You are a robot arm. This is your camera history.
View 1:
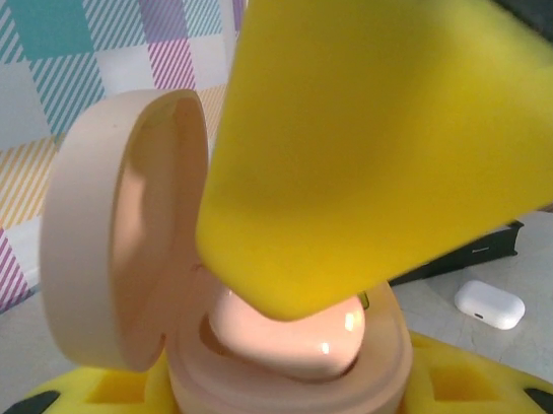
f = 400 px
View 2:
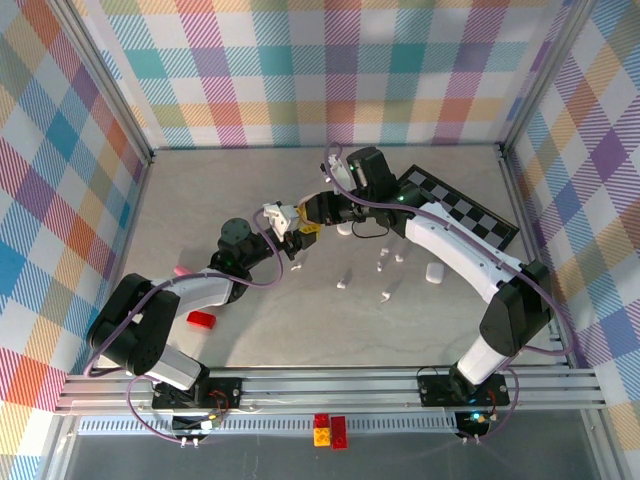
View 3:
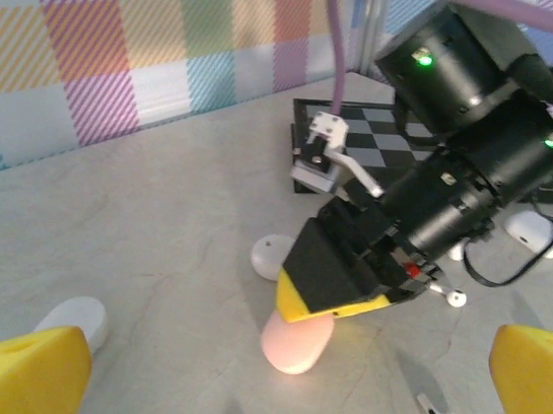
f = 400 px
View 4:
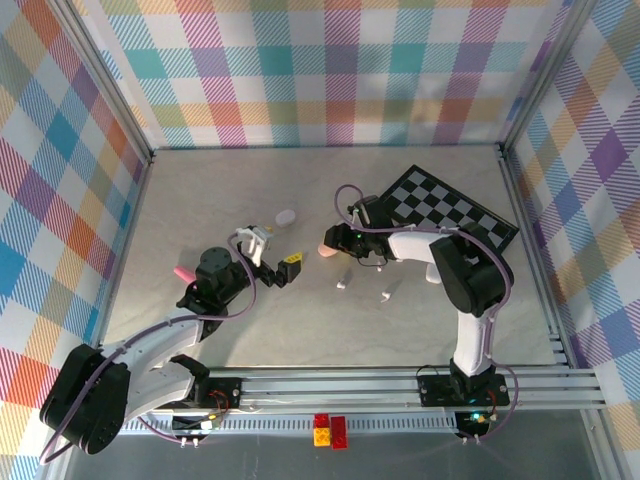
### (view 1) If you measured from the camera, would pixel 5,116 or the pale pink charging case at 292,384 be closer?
Pretty sure it's the pale pink charging case at 292,384.

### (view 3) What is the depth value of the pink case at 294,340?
About 274 mm.

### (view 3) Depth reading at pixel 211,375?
It's about 280 mm away.

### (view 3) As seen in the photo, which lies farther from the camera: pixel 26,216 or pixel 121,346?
Pixel 26,216 is further.

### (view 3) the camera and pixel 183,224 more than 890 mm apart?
No.

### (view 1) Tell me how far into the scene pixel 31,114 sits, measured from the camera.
It's roughly 468 mm from the lens.

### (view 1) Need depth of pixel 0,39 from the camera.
Maybe 427 mm.

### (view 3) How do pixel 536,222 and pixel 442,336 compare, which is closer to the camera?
Pixel 442,336 is closer.

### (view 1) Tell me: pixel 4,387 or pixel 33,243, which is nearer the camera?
Pixel 4,387 is closer to the camera.

